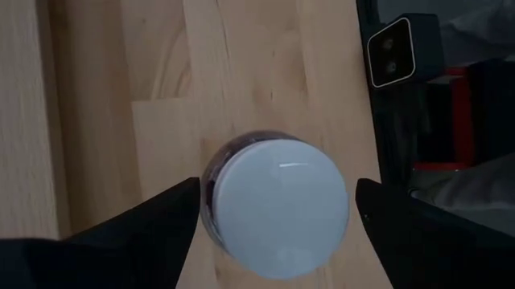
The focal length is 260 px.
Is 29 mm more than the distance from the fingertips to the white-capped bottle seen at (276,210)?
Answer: yep
